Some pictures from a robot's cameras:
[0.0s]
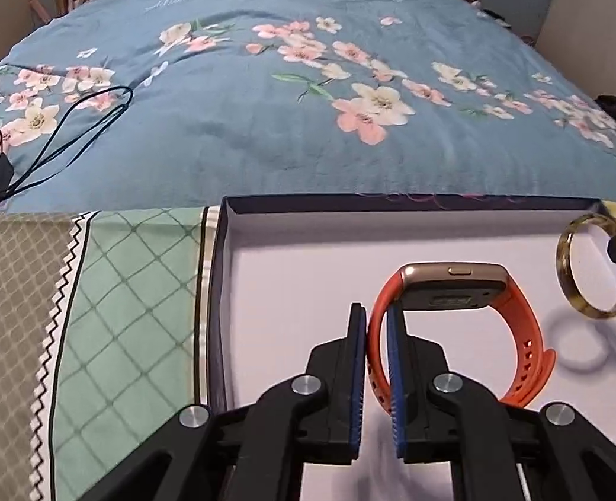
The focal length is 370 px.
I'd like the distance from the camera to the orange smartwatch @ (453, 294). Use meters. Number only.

0.136

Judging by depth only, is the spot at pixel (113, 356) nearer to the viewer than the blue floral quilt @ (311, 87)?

yes

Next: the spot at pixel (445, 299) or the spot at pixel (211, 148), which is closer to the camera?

spot at pixel (445, 299)

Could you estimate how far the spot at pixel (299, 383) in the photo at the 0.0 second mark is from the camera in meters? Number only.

0.083

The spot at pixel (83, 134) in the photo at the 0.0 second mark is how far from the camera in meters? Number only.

0.455

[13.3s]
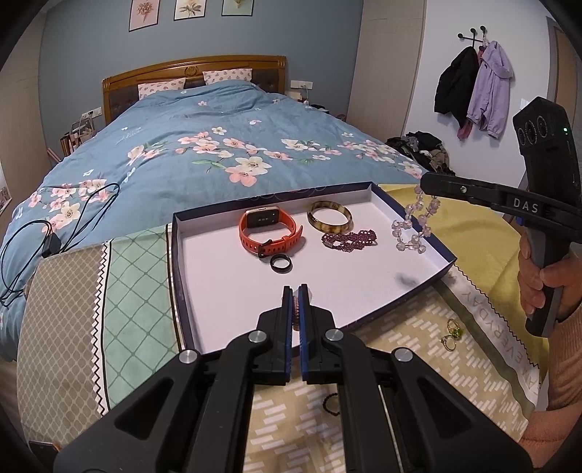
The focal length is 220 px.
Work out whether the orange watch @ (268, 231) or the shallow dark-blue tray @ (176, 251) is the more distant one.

orange watch

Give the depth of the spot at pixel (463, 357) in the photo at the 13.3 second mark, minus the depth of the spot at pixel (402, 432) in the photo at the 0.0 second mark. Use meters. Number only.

0.086

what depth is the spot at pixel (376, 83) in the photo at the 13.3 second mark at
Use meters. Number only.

1.844

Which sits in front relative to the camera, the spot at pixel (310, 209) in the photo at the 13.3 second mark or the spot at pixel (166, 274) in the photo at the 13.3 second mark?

spot at pixel (166, 274) in the photo at the 13.3 second mark

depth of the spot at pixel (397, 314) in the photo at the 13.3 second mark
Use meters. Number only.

0.201

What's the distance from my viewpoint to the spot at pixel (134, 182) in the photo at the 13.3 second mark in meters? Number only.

0.433

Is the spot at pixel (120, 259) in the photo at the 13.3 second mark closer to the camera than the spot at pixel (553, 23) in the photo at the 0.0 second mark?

yes

